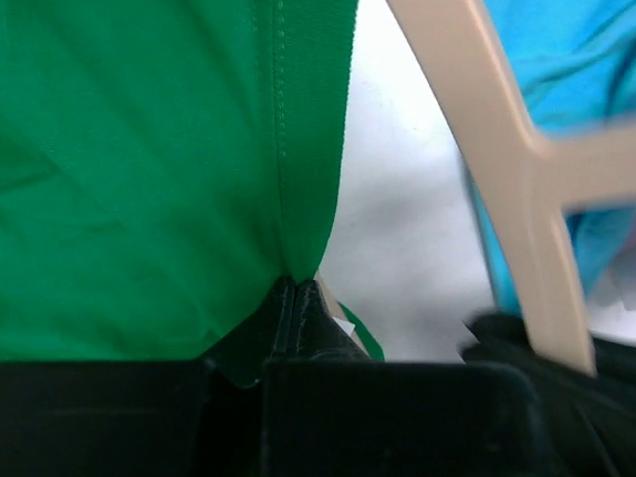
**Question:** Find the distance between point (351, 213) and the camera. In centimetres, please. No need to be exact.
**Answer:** 26 cm

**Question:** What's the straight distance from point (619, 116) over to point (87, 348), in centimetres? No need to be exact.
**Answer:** 34 cm

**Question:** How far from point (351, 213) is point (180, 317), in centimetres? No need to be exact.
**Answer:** 12 cm

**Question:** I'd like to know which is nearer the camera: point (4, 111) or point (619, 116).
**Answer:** point (4, 111)

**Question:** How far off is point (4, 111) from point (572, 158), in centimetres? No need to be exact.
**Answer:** 22 cm

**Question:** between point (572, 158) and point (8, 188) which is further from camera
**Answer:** point (8, 188)

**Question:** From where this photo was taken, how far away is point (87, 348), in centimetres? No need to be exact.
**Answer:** 24 cm

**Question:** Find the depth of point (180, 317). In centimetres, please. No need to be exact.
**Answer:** 25 cm

